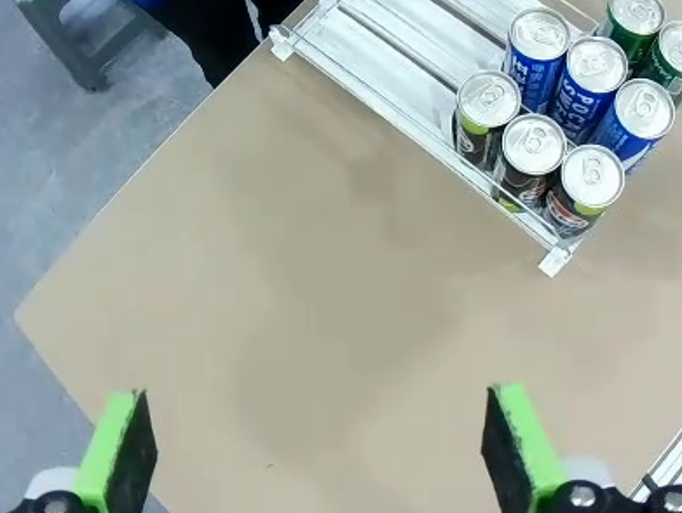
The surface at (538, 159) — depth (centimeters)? Approximately 47.1 centimeters.
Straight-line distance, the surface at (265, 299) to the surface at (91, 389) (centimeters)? Straight line: 21.4 centimeters.
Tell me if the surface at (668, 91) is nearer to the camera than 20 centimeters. no
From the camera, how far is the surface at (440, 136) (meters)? Estimated at 0.608 meters.
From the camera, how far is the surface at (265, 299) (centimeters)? About 60.9 centimeters from the camera.
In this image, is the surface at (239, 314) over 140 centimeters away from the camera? no
